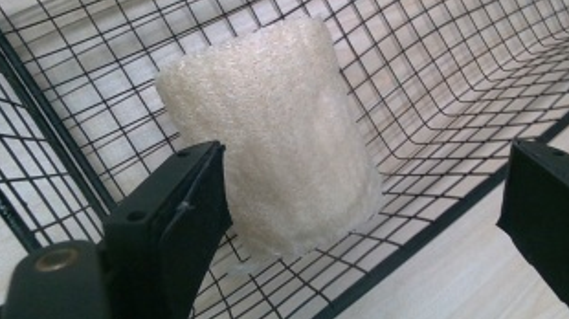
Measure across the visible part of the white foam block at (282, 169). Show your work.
Physical size ≈ 7.2 cm
Edge pixels: (235, 39), (311, 249)
Apparent size = √((311 - 235)² + (249 - 39)²) = 223 px
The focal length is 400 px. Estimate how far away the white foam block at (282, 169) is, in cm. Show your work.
Distance = focal length × physical size / apparent size = 400 × 7.2 / 223 = 12.9 cm
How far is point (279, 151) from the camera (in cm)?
12.7
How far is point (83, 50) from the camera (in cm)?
16.3
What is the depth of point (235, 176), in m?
0.130
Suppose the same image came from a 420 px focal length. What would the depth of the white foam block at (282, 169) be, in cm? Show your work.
Distance = focal length × physical size / apparent size = 420 × 7.2 / 223 = 13.6 cm
